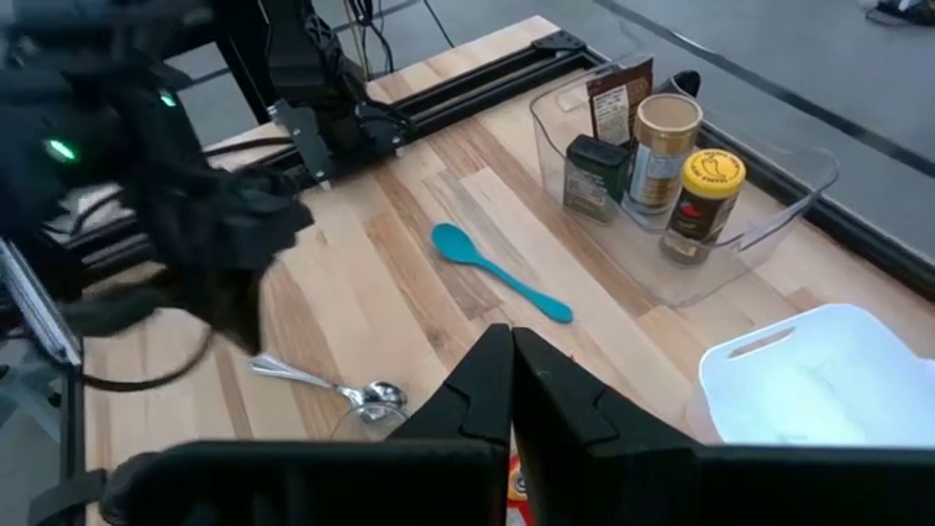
distance from camera to the blue spoon:
20 in
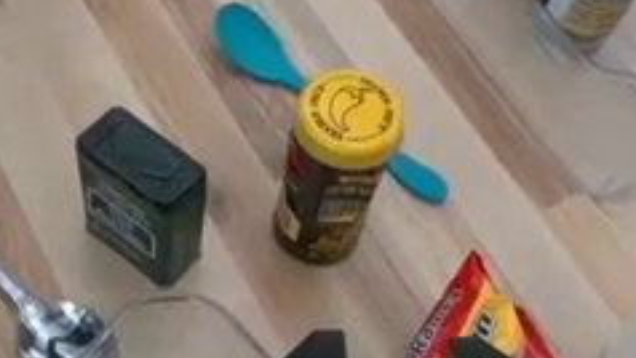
distance from camera to the blue spoon:
21 in
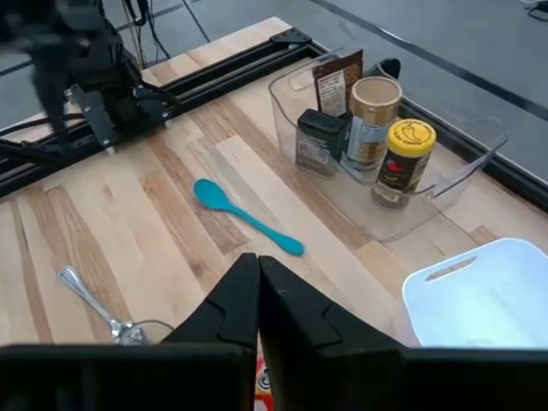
distance from camera to the blue spoon:
21 in
